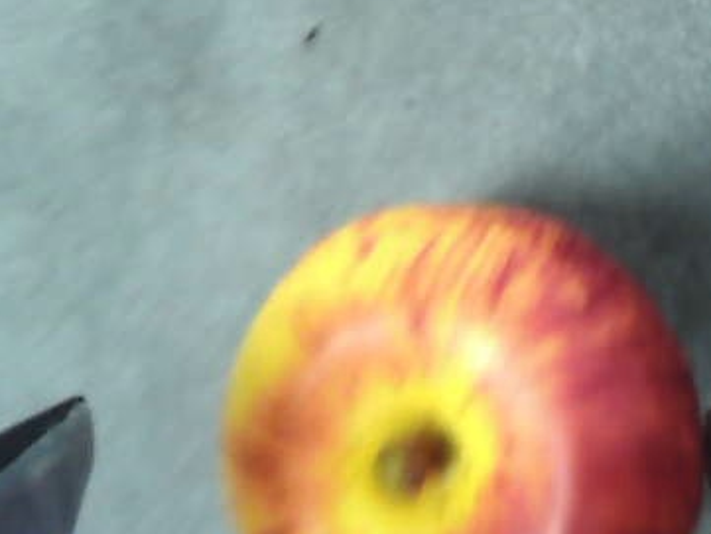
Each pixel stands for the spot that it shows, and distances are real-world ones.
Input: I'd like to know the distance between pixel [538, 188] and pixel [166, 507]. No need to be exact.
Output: around 101 millimetres
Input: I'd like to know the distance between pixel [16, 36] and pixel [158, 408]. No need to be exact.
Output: around 93 millimetres
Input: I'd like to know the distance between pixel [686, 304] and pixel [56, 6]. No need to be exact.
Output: around 154 millimetres
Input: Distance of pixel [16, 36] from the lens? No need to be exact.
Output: around 211 millimetres
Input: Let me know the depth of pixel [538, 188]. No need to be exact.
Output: around 176 millimetres
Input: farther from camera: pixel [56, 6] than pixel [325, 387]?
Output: yep
